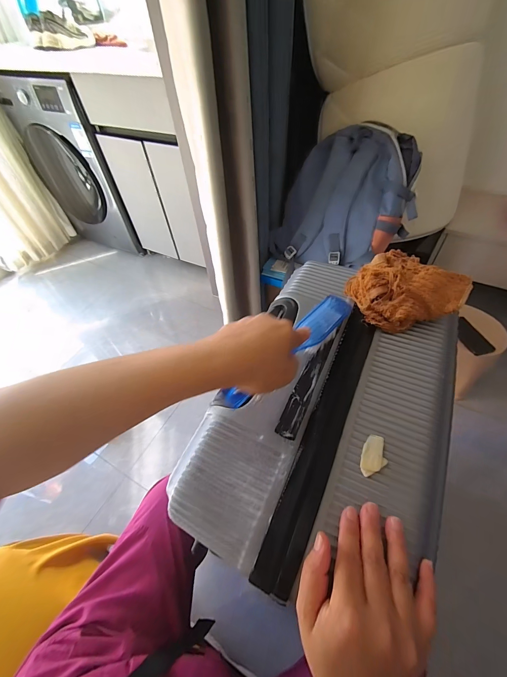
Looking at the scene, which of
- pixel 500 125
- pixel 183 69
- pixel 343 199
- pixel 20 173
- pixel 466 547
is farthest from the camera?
pixel 20 173

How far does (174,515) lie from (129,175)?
1.498 meters

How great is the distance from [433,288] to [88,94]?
148.9 cm

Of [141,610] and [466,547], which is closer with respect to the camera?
[141,610]

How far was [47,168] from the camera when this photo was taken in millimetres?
1464

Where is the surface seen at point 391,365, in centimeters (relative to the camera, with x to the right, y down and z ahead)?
(17.8, 3.4, 38.0)

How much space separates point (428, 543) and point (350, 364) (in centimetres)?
19.3

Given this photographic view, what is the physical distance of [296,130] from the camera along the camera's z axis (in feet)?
3.993

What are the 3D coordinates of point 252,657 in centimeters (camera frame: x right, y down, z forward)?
(-0.3, 74.8, 69.2)

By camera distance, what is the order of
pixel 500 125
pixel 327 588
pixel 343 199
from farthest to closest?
pixel 500 125
pixel 343 199
pixel 327 588

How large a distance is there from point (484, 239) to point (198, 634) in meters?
1.361

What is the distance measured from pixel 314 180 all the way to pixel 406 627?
37.31 inches

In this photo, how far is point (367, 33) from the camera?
0.813 metres

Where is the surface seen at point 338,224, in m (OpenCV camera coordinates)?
(0.246, -0.327, 0.850)

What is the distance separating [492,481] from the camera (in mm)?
949

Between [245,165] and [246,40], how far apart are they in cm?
19.6

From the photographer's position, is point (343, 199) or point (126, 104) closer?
point (343, 199)

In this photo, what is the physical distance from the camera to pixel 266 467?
1.012ft

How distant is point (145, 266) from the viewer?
1.632 m

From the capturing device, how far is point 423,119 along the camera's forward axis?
89.3cm

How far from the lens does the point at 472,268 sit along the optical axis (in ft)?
3.600

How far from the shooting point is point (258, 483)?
0.299 metres

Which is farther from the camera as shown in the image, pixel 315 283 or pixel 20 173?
pixel 20 173
